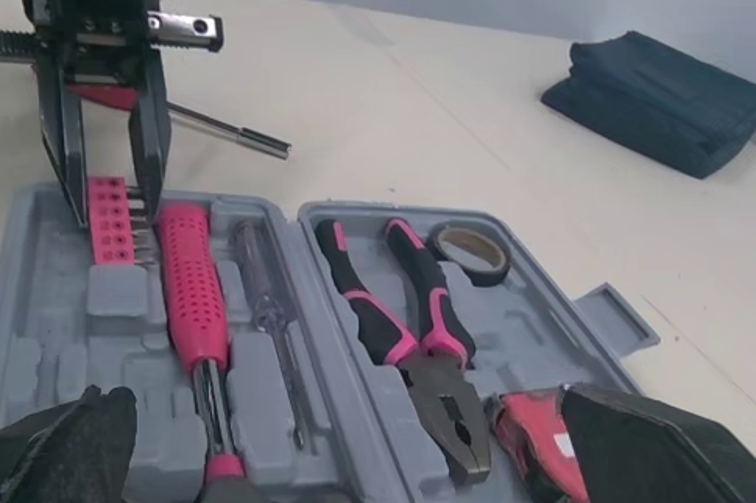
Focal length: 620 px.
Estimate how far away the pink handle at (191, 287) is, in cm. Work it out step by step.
Actual size ≈ 2.1 cm
Edge pixels: (166, 291), (218, 283)
Apparent size = √((218 - 166)² + (291 - 283)²) = 53 px
Depth = focal length · actual size / apparent size = 620 · 2.1 / 53 = 24.6 cm
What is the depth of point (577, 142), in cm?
53.6
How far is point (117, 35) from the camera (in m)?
0.26
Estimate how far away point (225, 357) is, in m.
0.22
